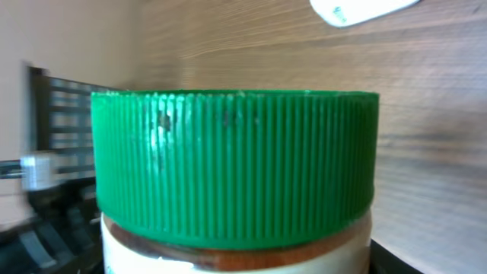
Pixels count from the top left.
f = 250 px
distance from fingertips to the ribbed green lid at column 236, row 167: 5 cm
